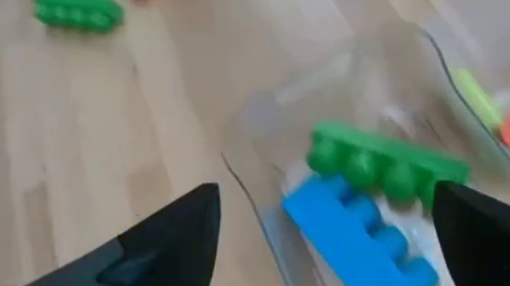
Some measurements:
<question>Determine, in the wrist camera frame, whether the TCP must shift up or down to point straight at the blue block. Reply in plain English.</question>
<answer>Seen from the hand camera, aiming at the blue block calls for a shift down.</answer>
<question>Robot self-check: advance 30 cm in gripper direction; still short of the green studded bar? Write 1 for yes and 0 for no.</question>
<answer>0</answer>
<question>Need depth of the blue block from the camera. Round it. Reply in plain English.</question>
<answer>From the look of it, the blue block is 33 cm from the camera.</answer>
